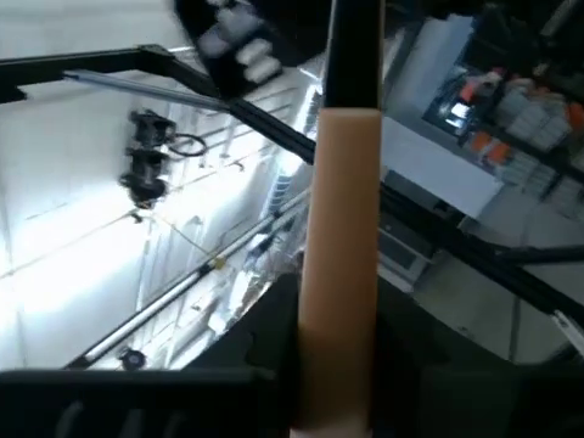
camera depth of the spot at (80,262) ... 8.6 ft
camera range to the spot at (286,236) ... 14.9 ft
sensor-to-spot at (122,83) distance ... 2.1 ft
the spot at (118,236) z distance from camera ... 9.3 ft
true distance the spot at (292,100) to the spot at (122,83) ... 11.7 ft
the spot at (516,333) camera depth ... 10.7 ft
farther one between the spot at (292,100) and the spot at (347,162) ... the spot at (292,100)
